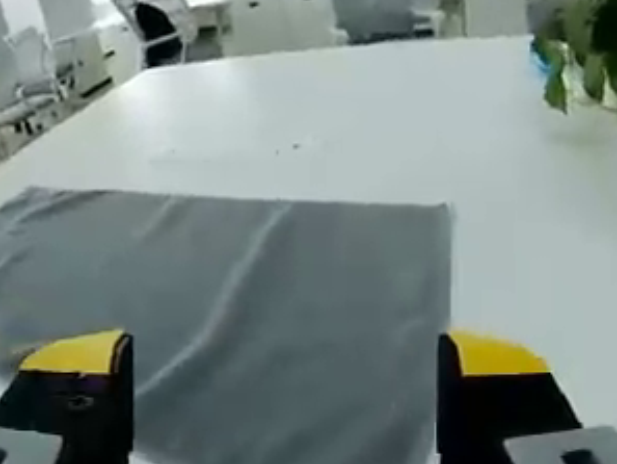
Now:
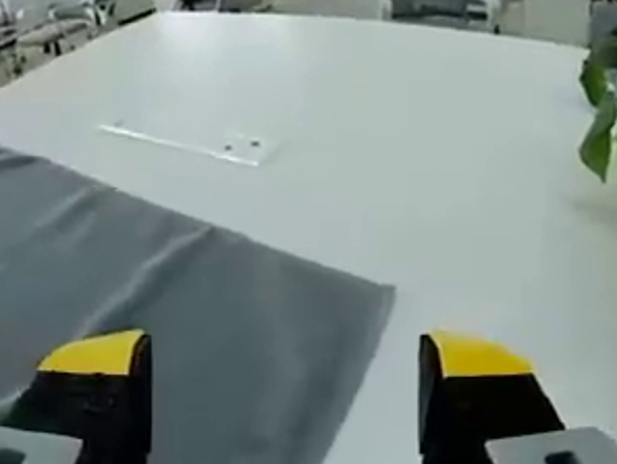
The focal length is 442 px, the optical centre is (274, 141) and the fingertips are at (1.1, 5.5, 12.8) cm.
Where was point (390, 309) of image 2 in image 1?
[449, 220]
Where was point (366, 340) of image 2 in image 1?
[442, 246]
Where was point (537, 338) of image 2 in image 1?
[548, 227]
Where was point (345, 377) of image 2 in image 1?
[440, 275]
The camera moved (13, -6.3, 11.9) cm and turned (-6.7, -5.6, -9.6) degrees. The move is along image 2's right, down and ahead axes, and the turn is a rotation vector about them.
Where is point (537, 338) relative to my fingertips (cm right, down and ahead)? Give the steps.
In image 1: (548, 227)
Lens distortion: too large to triangulate
Estimated depth ~ 26.0 cm
Right of the camera ~ 19.3 cm
Down from the camera ~ 14.5 cm
From the fingertips = (right, down, depth) - fingertips = (19.3, 14.5, 26.0) - (1.1, 5.5, 12.8) = (18.2, 9.0, 13.2) cm
Between the fingers? no
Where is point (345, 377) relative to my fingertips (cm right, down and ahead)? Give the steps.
In image 1: (440, 275)
Lens distortion: too large to triangulate
Estimated depth ~ 26.2 cm
Right of the camera ~ 4.7 cm
Down from the camera ~ 15.7 cm
From the fingertips = (right, down, depth) - fingertips = (4.7, 15.7, 26.2) - (1.1, 5.5, 12.8) = (3.6, 10.2, 13.4) cm
Between the fingers? no
